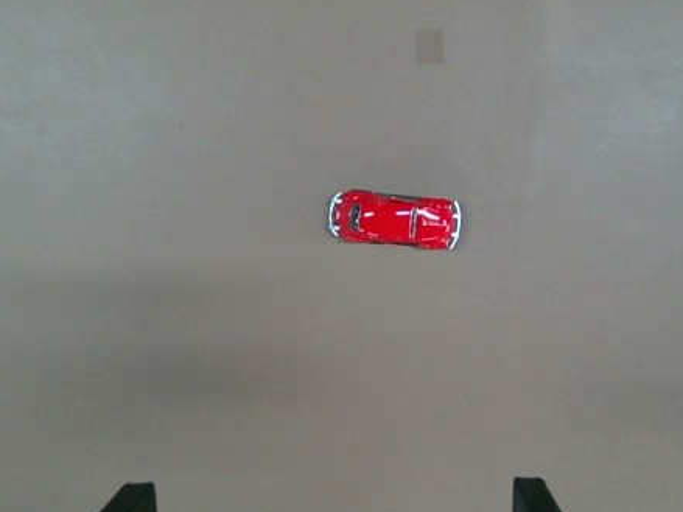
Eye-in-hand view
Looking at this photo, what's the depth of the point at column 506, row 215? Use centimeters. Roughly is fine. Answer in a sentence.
The point at column 506, row 215 is at a depth of 54 cm.
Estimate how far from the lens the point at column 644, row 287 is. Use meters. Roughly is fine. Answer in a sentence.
The depth of the point at column 644, row 287 is 0.54 m.
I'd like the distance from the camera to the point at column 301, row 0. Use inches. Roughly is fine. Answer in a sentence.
The distance from the camera to the point at column 301, row 0 is 21 in.
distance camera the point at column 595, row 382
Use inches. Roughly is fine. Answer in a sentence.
The point at column 595, row 382 has a depth from the camera of 22 in.
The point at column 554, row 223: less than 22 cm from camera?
no
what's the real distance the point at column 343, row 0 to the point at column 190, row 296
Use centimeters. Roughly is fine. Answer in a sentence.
The distance of the point at column 343, row 0 from the point at column 190, row 296 is about 30 cm.
